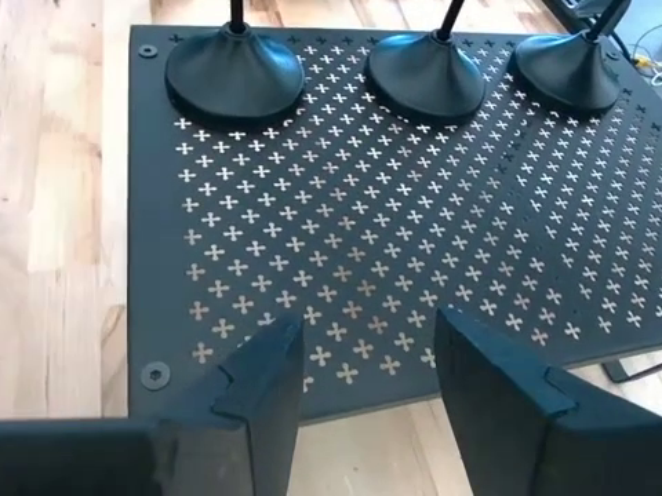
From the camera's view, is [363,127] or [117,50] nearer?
[363,127]

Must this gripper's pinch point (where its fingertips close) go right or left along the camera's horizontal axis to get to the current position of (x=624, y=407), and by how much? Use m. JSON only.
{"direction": "right", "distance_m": 0.030}

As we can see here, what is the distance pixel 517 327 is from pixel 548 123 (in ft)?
0.454

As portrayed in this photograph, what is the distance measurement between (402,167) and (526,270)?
0.242 ft

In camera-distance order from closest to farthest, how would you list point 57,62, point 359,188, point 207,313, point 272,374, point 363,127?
point 272,374 < point 207,313 < point 359,188 < point 363,127 < point 57,62

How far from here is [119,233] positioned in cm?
32.5

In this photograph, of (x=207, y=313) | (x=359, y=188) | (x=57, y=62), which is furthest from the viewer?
(x=57, y=62)

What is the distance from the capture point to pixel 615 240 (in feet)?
0.696

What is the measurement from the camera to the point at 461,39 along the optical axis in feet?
0.936

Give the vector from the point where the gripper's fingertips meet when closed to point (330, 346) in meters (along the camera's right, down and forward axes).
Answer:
(-0.011, 0.016, 0.052)

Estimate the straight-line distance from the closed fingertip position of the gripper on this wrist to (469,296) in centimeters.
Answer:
8.7

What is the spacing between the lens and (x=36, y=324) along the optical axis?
28.0 centimetres

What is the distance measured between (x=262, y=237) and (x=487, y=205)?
107 millimetres

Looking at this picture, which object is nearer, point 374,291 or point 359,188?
point 374,291

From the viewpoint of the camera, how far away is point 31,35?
42.4 cm

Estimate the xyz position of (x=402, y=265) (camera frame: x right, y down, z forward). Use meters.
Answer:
(0.029, 0.007, 0.186)

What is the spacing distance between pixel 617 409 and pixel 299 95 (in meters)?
0.197

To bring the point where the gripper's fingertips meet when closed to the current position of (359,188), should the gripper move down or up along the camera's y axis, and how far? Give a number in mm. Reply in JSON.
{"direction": "up", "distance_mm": 47}

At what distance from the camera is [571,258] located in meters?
0.202

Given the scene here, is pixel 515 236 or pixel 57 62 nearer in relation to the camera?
pixel 515 236

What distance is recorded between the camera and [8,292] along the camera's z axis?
288 millimetres

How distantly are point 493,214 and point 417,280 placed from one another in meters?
0.057

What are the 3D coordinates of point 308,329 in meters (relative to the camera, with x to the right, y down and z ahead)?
(-0.008, 0.030, 0.163)

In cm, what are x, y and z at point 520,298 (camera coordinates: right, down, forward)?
(7.9, 2.1, 18.6)

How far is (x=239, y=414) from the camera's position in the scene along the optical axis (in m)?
0.058

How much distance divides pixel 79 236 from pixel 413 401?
0.888 feet

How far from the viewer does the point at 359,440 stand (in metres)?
0.273
